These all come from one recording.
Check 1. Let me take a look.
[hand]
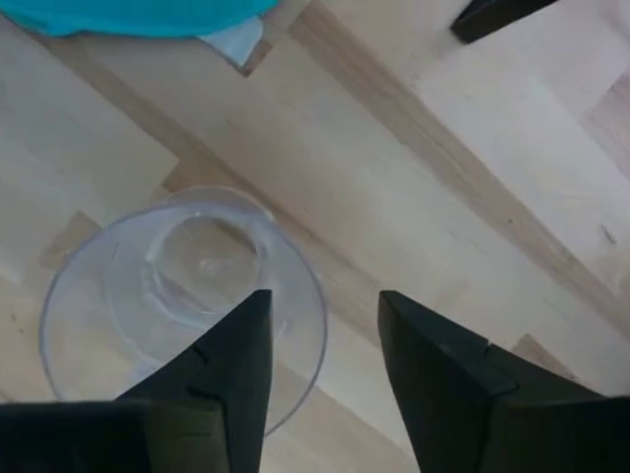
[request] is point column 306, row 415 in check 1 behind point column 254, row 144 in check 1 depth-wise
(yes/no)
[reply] Yes
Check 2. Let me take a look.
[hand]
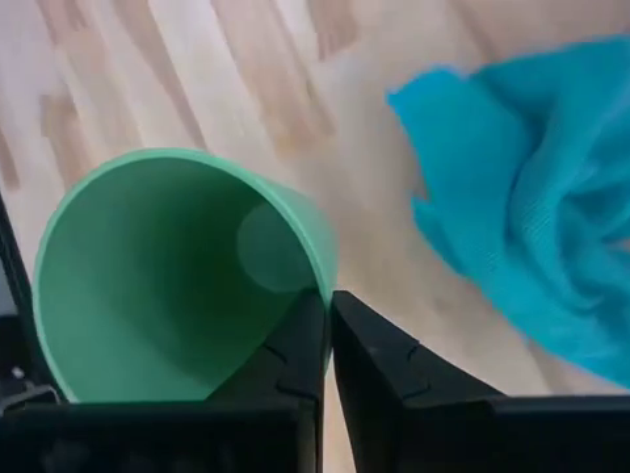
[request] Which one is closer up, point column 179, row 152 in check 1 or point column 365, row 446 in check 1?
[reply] Comparing point column 179, row 152 in check 1 and point column 365, row 446 in check 1, the smaller distance from the camera belongs to point column 179, row 152 in check 1.
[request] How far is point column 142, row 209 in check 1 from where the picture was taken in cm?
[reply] Point column 142, row 209 in check 1 sits 17.8 cm from the camera.
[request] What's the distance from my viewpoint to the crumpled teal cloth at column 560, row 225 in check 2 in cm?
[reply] Relative to the camera, the crumpled teal cloth at column 560, row 225 in check 2 sits at a depth of 19.3 cm.
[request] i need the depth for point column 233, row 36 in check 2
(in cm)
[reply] In camera coordinates, point column 233, row 36 in check 2 has a depth of 30.0 cm.
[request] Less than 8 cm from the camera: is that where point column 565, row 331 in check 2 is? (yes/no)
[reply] No
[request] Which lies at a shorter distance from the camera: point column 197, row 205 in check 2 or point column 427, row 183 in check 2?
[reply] Checking point column 197, row 205 in check 2 against point column 427, row 183 in check 2, the one with less depth is point column 197, row 205 in check 2.
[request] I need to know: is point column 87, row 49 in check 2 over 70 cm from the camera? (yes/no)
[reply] No
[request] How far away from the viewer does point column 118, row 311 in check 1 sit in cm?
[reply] The camera sees point column 118, row 311 in check 1 at a depth of 18.5 cm.
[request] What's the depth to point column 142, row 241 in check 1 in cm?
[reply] The estimated depth of point column 142, row 241 in check 1 from the camera is 18.1 cm.
